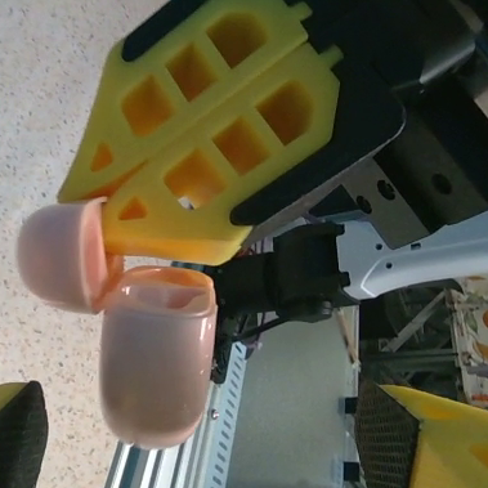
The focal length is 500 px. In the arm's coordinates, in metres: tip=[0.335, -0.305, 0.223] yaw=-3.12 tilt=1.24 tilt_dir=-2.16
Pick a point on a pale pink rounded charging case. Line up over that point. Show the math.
Pale pink rounded charging case: pixel (156, 368)
Spot straight below the gripper: (168, 411)
Gap right in the image ≈ -0.005 m
Gap up in the image ≈ 0.007 m
Image right, in the arm's axes = (cos(yaw), sin(yaw)) = (cos(-3.12), sin(-3.12)) = (-1.000, -0.022)
Image up, in the arm's axes = (-sin(yaw), cos(yaw)) = (0.022, -1.000)
Move = gap right × image right + gap up × image up = -0.005 × (-1.000, -0.022) + 0.007 × (0.022, -1.000) = (0.005, -0.007) m
Target = tip + move = (0.335, -0.305) + (0.005, -0.007) = (0.340, -0.312) m
Distance to move = √(0.005² + (-0.007)²) = 0.009 m
Lined up before moving (within 0.02 m)? 0.009 < 0.02, so yes
